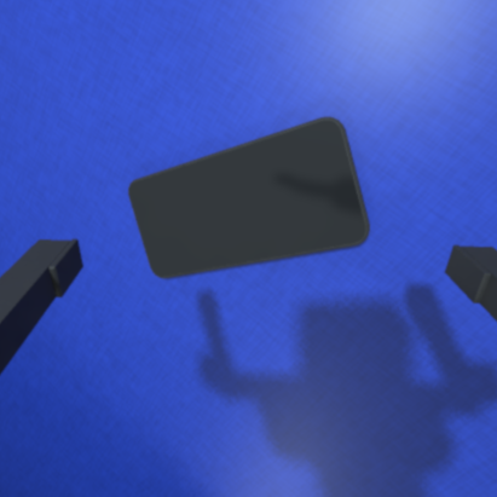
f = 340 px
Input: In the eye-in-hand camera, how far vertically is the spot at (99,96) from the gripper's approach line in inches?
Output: 1.0 up
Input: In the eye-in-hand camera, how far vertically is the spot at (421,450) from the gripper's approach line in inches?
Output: 6.4 down
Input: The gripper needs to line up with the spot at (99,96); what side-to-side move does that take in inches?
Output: 4.2 to the left
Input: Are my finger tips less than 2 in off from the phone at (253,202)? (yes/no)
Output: No
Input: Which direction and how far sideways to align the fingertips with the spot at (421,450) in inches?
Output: 4.0 to the right
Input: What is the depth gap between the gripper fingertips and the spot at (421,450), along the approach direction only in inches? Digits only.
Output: 1.5
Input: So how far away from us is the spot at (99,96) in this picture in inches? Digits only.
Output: 9.8
